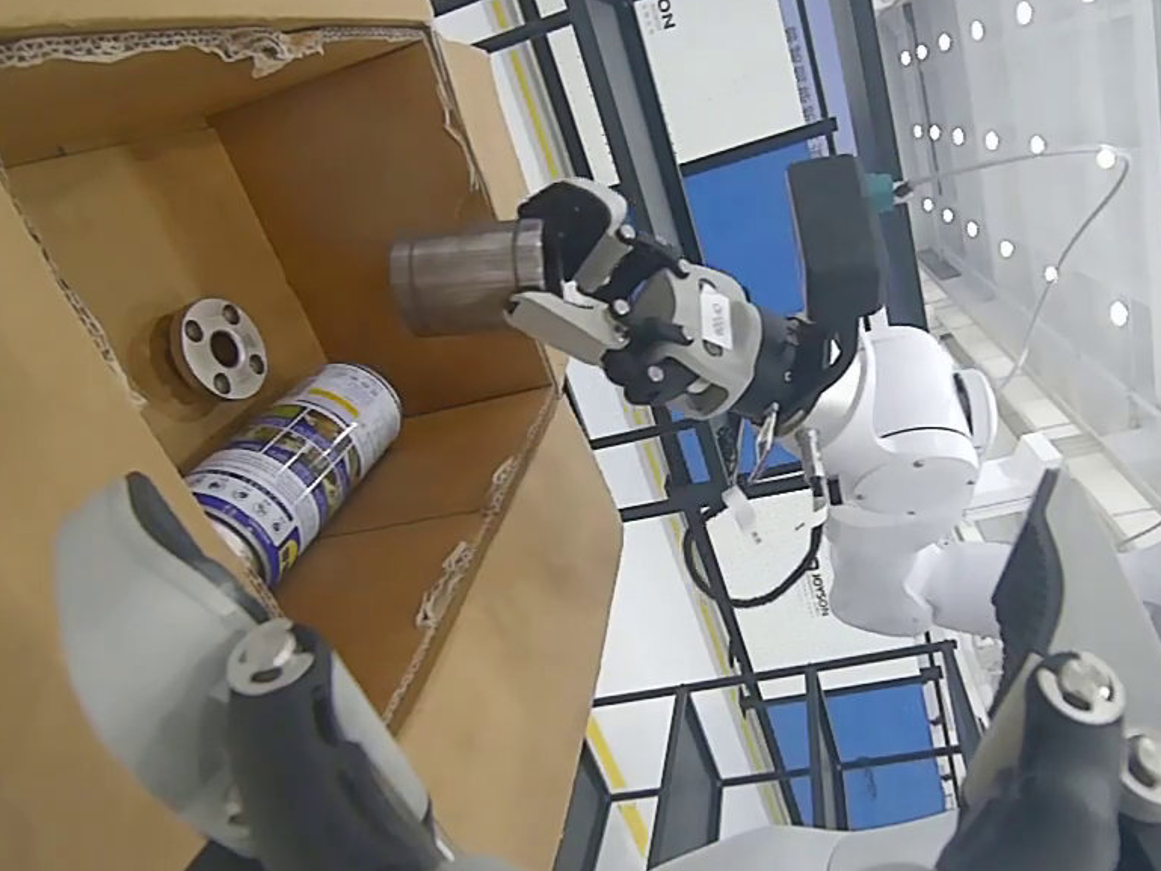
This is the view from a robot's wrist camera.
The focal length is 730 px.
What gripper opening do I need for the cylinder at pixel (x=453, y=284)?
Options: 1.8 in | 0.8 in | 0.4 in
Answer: 1.8 in
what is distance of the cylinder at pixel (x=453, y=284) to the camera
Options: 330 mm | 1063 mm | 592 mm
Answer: 330 mm
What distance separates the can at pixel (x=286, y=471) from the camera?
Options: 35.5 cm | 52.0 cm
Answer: 35.5 cm
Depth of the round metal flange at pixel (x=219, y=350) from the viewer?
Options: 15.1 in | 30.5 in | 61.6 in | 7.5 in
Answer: 15.1 in
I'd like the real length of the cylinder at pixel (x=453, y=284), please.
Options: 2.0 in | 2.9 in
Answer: 2.9 in
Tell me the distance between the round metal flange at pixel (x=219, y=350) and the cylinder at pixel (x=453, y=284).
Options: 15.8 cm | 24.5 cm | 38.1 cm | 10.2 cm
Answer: 15.8 cm
